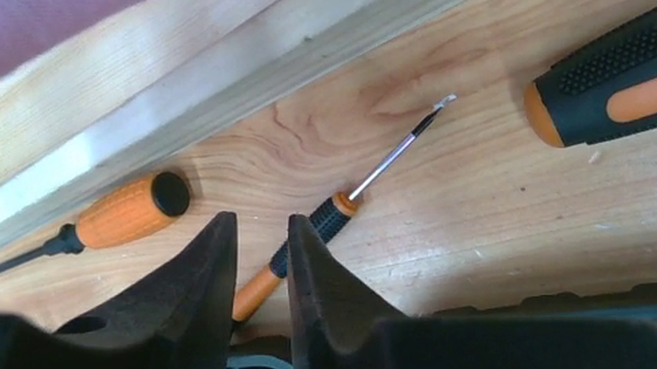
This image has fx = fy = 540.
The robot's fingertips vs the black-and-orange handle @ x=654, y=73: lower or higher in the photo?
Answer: lower
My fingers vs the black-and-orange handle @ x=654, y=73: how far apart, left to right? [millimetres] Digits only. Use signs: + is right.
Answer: +103
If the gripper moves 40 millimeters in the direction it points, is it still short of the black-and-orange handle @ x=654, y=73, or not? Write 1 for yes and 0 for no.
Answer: 0
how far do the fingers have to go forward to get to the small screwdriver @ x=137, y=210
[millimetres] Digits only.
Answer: 55
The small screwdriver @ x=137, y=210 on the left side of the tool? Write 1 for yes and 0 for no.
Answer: 1
